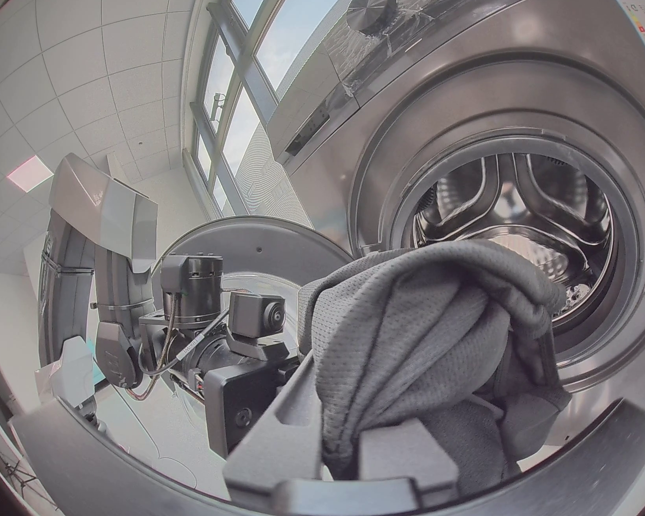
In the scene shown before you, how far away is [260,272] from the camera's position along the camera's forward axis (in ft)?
0.99

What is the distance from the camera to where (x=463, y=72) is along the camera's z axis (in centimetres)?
11.1

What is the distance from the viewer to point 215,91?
1.68 m

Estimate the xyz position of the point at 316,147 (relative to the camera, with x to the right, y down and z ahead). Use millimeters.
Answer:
(-11, -167, 284)

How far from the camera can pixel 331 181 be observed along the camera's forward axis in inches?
11.88

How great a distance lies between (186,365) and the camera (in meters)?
0.14

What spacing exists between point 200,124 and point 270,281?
3.08m

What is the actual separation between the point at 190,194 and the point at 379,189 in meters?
4.22

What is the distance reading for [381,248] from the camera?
304 mm

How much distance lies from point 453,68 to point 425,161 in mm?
101

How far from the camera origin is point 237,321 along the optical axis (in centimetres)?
13.8

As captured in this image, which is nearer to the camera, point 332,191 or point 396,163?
point 396,163

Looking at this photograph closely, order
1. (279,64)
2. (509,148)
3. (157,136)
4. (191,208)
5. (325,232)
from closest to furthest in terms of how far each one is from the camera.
(509,148) → (325,232) → (279,64) → (157,136) → (191,208)

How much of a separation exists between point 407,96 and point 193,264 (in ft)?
0.84

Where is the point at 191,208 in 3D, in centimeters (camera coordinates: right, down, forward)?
(-244.3, -87.9, 336.2)

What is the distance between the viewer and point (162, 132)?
231.5 cm

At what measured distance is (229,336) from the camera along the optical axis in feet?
0.46

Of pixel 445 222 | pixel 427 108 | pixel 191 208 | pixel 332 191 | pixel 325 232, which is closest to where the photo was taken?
pixel 427 108

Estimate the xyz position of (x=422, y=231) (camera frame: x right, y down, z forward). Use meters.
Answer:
(0.290, -0.076, 0.552)

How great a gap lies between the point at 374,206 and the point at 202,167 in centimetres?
395.0

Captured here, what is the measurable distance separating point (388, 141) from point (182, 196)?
13.897 feet

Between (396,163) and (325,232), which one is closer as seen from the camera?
(396,163)

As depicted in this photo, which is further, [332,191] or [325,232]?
[325,232]
